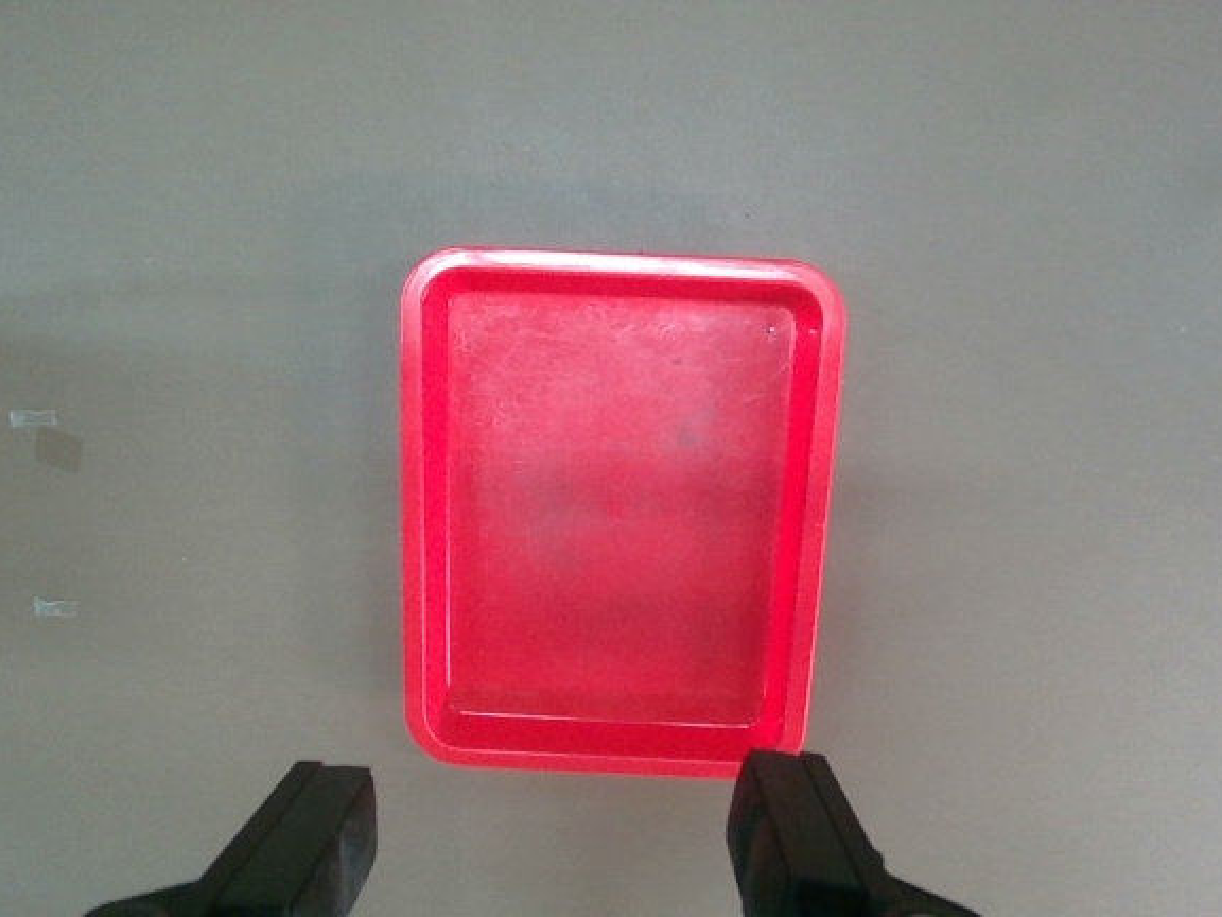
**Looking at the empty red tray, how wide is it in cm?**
26.4 cm

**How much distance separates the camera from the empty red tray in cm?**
53.9 cm

